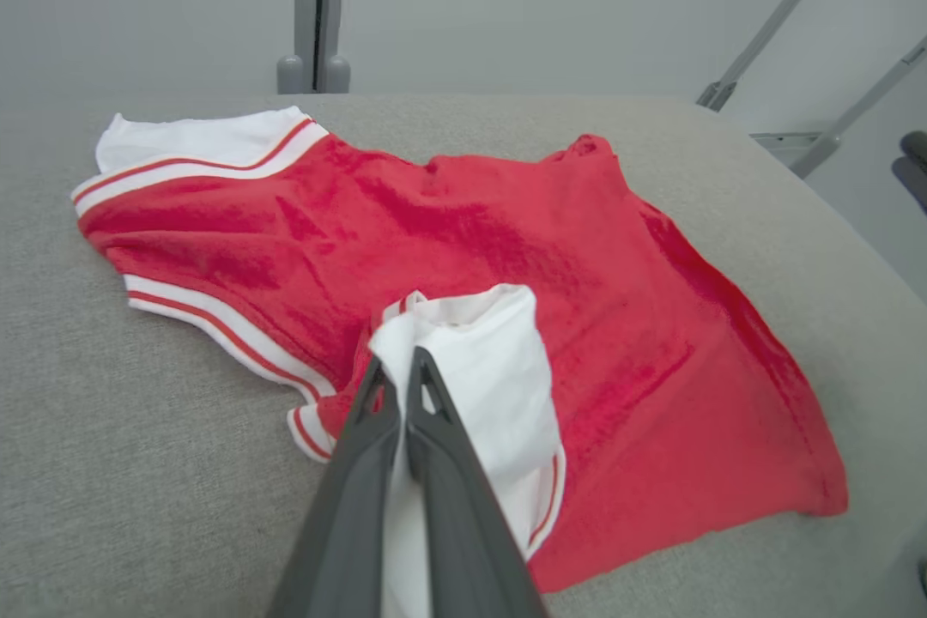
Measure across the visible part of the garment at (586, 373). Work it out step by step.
Real size ≈ 45.3 cm
Edges: (158, 124), (829, 514)
Size in the image = √((829 − 158)² + (514 − 124)²) = 776 px
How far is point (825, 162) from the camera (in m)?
1.040
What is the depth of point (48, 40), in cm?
47.0
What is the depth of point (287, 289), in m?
0.192
